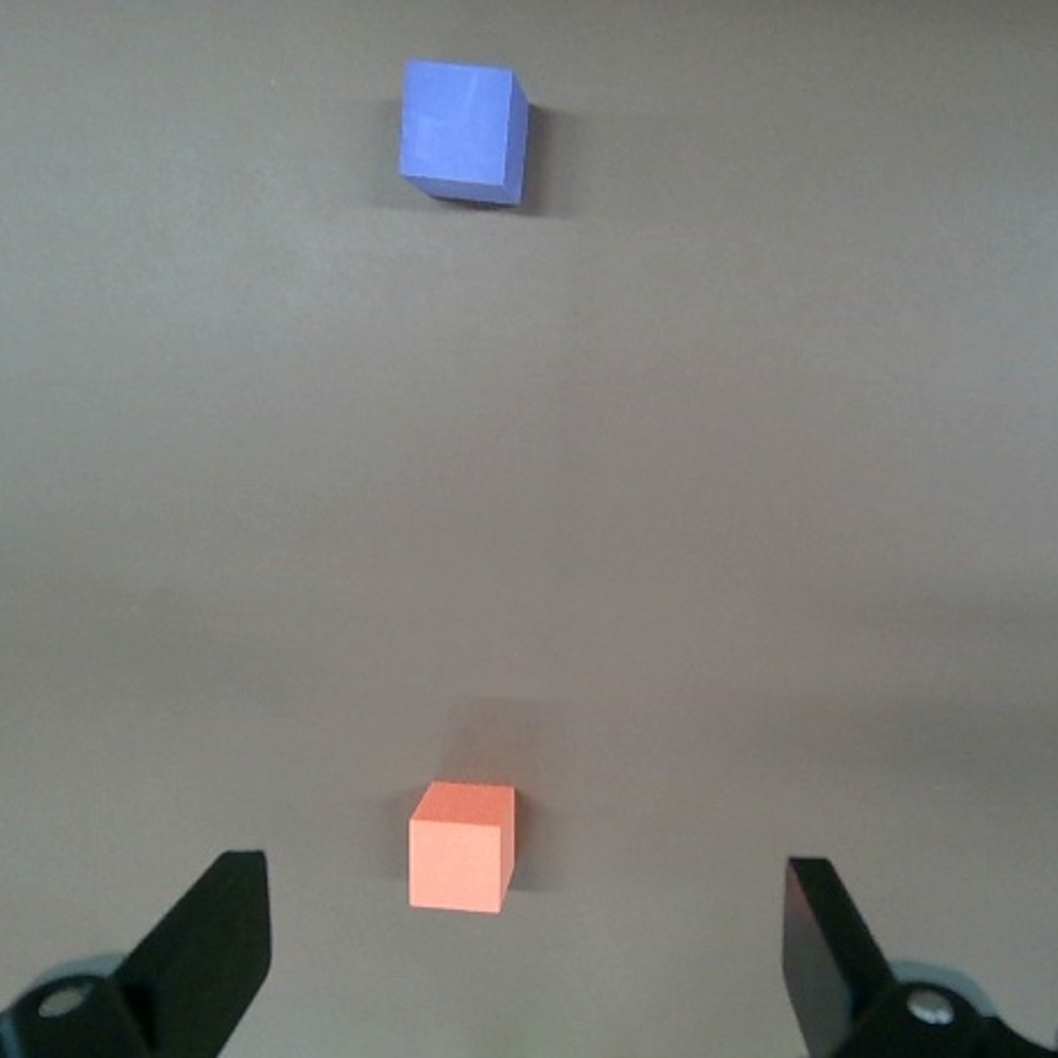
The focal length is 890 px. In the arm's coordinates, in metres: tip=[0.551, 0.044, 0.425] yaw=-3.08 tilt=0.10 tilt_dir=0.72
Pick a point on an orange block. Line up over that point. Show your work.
Orange block: at (462, 823)
Where the gripper would land: (621, 527)
Offset right in the image ≈ -0.104 m
Offset up in the image ≈ -0.189 m
Image right, in the arm's axes = (cos(yaw), sin(yaw)) = (cos(-3.08), sin(-3.08)) = (-0.998, -0.062)
Image up, in the arm's axes = (-sin(yaw), cos(yaw)) = (0.062, -0.998)
Move = offset right · image right + offset up · image up = -0.104 · (-0.998, -0.062) + (-0.189) · (0.062, -0.998) = (0.092, 0.195) m
Target = tip + move = (0.551, 0.044) + (0.092, 0.195) = (0.643, 0.239) m
Distance to move = √(0.092² + 0.195²) = 0.216 m
Lined up to begin with (within 0.02 m)? 0.216 ≥ 0.02, so no
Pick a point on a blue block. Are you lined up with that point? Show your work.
Blue block: at (462, 131)
Where the gripper would land: (621, 527)
Offset right in the image ≈ -0.083 m
Offset up in the image ≈ 0.231 m
Image right, in the arm's axes = (cos(yaw), sin(yaw)) = (cos(-3.08), sin(-3.08)) = (-0.998, -0.062)
Image up, in the arm's axes = (-sin(yaw), cos(yaw)) = (0.062, -0.998)
Move = offset right · image right + offset up · image up = -0.083 · (-0.998, -0.062) + 0.231 · (0.062, -0.998) = (0.097, -0.225) m
Target = tip + move = (0.551, 0.044) + (0.097, -0.225) = (0.648, -0.181) m
Distance to move = √(0.097² + (-0.225)²) = 0.245 m
Lined up (within 0.02 m)? 0.245 ≥ 0.02, so no
